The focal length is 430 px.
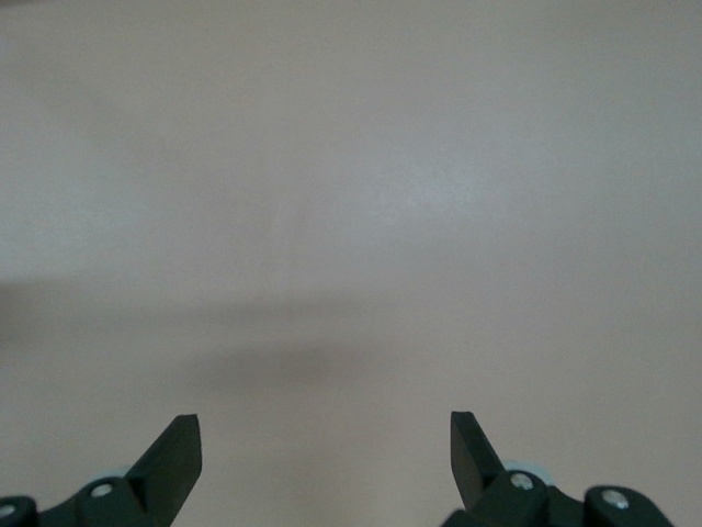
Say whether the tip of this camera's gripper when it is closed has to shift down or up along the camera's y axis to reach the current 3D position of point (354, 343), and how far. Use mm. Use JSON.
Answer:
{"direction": "down", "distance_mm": 53}

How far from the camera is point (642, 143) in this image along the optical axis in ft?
1.883

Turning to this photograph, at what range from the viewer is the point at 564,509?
0.100 m

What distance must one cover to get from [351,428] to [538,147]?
0.480 metres

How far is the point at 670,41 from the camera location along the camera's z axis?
0.562 m

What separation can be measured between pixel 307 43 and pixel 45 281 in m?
0.518

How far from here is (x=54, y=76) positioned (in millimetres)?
602

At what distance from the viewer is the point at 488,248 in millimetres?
596

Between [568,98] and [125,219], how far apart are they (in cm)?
64.7

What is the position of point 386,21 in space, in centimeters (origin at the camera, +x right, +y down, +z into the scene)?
(4.5, -33.3, 57.6)

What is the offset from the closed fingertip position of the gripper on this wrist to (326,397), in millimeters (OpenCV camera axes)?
(-30, 135, 459)

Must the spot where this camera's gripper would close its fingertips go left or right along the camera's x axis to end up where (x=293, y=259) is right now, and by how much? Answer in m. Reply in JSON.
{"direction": "left", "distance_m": 0.076}

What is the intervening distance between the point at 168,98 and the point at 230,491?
23.11 inches

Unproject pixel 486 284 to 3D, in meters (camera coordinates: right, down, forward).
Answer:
(0.187, 0.028, 0.600)

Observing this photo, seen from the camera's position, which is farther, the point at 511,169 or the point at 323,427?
the point at 323,427

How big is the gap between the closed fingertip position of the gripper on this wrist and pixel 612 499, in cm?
9.8

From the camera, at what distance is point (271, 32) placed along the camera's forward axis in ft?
1.916

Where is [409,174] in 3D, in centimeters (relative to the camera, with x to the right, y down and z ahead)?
(7.8, -12.7, 59.2)

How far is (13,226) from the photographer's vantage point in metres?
0.623

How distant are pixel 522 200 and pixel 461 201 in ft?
0.278

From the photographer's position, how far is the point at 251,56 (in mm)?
588

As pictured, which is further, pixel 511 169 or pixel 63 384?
pixel 63 384

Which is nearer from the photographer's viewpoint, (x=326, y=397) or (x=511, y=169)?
(x=511, y=169)

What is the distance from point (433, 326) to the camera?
0.608m

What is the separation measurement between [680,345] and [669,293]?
0.076 meters
